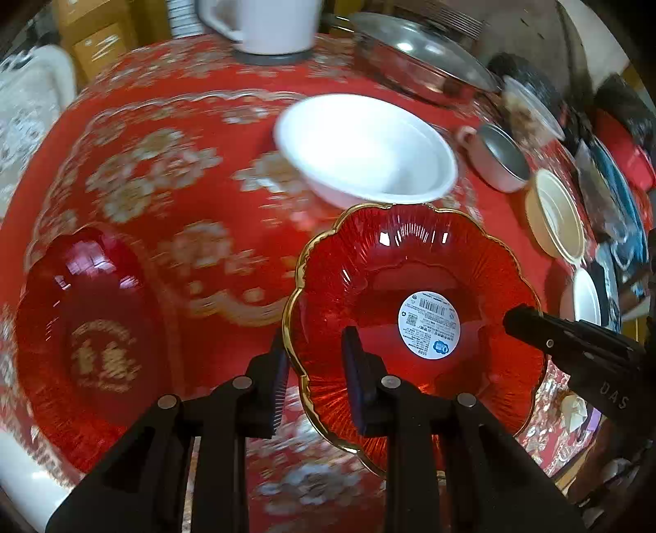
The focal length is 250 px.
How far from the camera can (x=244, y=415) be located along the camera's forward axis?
6.8cm

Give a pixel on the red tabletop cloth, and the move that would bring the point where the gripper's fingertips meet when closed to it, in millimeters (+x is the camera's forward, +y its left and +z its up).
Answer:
(164, 123), offset (102, 187, 214)

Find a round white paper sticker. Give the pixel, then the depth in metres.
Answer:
(428, 324), 0.135 metres

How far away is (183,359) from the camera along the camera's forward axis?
167 mm

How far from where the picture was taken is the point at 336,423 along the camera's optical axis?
0.308 ft

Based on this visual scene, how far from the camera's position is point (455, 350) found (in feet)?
0.42

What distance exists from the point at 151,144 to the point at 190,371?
24.7cm

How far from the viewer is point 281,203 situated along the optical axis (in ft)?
0.71

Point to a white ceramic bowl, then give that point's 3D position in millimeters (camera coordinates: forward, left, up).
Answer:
[365, 151], at (233, -50, 118)

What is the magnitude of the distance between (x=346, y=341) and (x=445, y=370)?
0.07 meters

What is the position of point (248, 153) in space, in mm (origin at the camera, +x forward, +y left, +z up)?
(228, 67, 115)

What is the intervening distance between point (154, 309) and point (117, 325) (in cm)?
4.2

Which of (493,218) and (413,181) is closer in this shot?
(413,181)

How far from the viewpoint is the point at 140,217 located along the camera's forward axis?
0.637 feet

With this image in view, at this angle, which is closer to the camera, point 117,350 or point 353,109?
point 117,350

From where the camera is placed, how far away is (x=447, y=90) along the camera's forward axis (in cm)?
25.4

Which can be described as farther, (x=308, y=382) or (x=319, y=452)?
(x=319, y=452)

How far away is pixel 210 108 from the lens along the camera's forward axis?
0.25 m

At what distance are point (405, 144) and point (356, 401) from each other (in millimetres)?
236

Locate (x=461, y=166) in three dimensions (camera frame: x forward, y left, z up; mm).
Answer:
(268, -187, 132)

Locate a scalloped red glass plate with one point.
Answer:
(414, 262)
